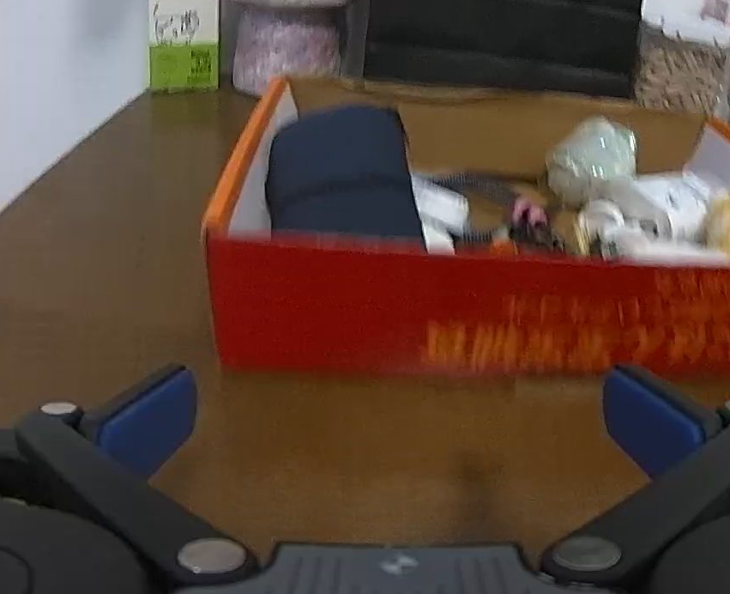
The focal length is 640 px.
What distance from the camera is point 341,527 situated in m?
0.218

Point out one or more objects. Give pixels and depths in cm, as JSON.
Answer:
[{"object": "navy pouch", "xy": [340, 174], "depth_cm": 30.3}, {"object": "pale green crinkled packet", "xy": [590, 148], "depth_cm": 40.6}, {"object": "red cardboard box", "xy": [537, 316], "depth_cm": 25.6}]

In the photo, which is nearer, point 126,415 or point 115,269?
point 126,415

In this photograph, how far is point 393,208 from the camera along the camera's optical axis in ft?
0.956

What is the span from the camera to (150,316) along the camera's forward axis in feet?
1.020

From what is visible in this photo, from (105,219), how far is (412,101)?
22.6 centimetres

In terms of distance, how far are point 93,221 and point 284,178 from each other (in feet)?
0.502

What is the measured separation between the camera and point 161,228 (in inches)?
15.20

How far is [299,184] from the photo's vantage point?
0.306 m

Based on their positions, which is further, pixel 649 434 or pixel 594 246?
pixel 594 246

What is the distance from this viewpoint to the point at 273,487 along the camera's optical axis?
232 millimetres

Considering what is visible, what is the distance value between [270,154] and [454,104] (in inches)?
6.42

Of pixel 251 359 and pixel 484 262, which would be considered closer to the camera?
pixel 484 262

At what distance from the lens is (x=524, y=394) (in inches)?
10.95

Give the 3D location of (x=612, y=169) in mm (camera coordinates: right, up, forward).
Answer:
(163, 81, 394)

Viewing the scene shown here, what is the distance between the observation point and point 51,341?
0.942 ft

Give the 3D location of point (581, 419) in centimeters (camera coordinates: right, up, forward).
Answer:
(9.3, -5.5, 26.7)

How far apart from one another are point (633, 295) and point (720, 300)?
46 mm
